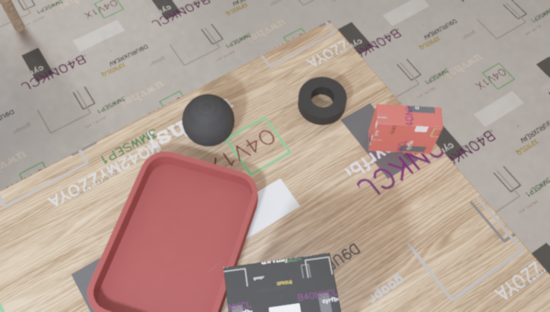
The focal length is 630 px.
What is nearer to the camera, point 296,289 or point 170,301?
point 296,289

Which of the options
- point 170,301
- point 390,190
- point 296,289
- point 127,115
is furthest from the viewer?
point 127,115

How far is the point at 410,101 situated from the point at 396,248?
0.92 metres

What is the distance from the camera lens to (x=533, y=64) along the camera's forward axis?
168.6 cm

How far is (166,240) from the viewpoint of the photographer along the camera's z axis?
2.500ft

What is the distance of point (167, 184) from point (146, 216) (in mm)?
49

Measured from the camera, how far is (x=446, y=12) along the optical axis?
1764 mm

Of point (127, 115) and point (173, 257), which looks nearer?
point (173, 257)

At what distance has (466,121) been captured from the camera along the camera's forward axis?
5.255ft

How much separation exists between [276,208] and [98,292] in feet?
0.76

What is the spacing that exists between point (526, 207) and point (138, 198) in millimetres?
1048

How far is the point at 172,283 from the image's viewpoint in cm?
73.8

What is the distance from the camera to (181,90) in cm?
163.4

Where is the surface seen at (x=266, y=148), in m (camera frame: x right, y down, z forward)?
(-0.011, -0.010, 0.825)

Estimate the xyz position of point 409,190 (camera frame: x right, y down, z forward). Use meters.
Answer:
(0.170, 0.044, 0.800)

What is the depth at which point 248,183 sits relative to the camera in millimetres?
780

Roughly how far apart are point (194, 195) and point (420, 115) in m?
0.29

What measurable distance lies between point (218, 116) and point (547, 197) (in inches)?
40.91

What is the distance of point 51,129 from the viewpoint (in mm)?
1575

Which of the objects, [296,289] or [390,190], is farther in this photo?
[390,190]

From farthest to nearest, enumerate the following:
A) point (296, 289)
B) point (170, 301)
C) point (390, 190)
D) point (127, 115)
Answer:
1. point (127, 115)
2. point (390, 190)
3. point (170, 301)
4. point (296, 289)

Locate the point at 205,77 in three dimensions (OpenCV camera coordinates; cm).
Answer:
(-18.1, -20.4, 165.2)

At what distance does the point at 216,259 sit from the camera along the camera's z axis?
75.2 cm
